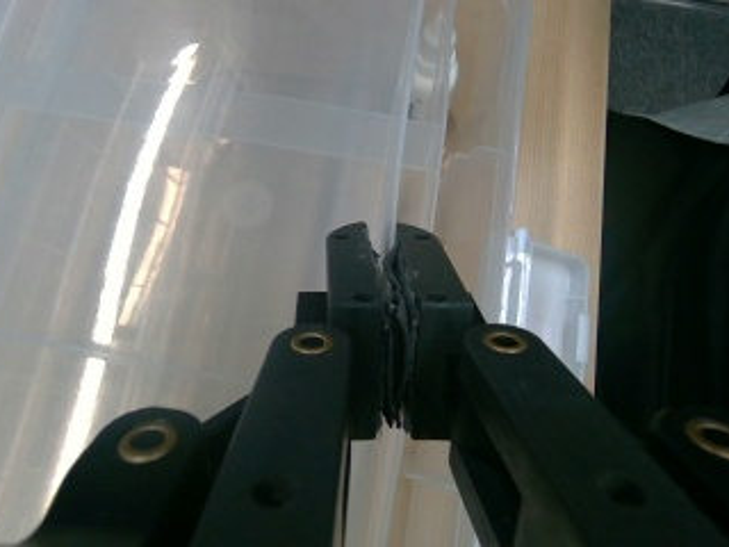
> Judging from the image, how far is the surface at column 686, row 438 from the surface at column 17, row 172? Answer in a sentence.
The distance separating the surface at column 686, row 438 and the surface at column 17, row 172 is roughly 248 millimetres.
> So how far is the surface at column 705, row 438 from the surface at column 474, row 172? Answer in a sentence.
The 3D distance between the surface at column 705, row 438 and the surface at column 474, row 172 comes to 154 millimetres.
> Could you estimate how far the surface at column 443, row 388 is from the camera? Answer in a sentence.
From the look of it, the surface at column 443, row 388 is 88 millimetres from the camera.
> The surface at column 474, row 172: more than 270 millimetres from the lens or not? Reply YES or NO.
NO.
